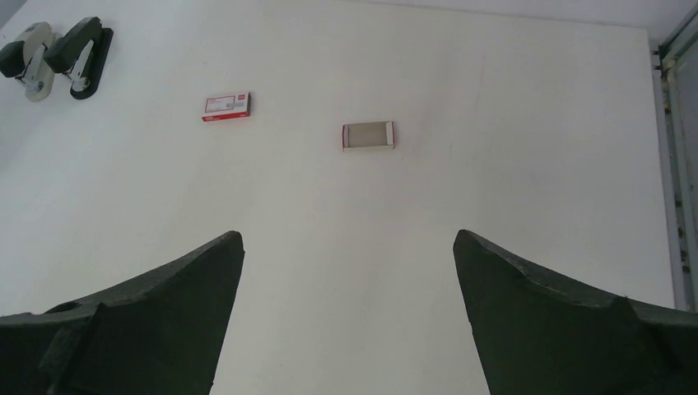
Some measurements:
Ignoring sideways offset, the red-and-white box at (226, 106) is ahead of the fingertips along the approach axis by 0.341 meters.
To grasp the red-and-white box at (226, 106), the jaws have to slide left.
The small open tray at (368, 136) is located 0.338 meters from the end effector's fingertips.
